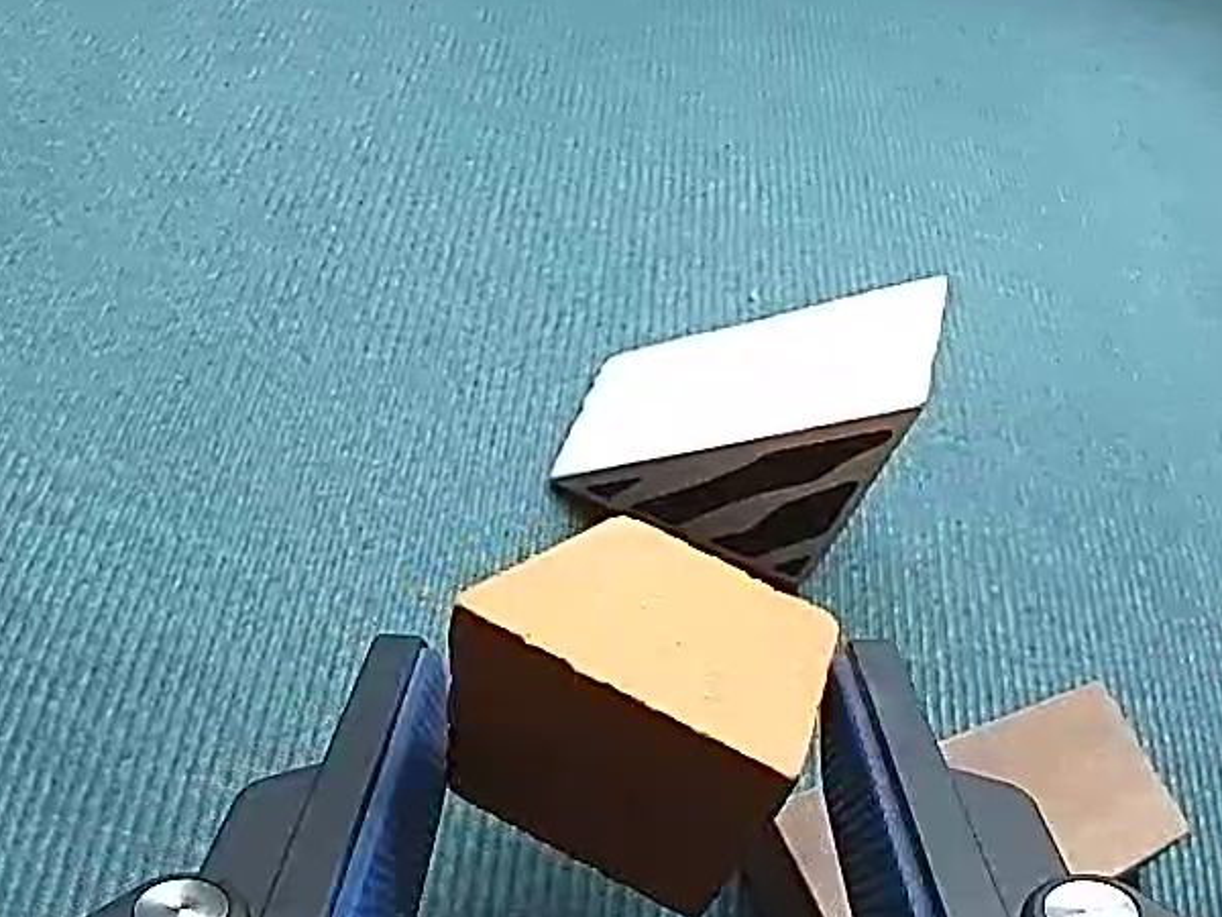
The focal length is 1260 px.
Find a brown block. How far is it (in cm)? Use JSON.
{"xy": [640, 695], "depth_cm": 9.5}
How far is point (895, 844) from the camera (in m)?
0.089
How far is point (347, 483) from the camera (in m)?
0.175
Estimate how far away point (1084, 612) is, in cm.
19.4
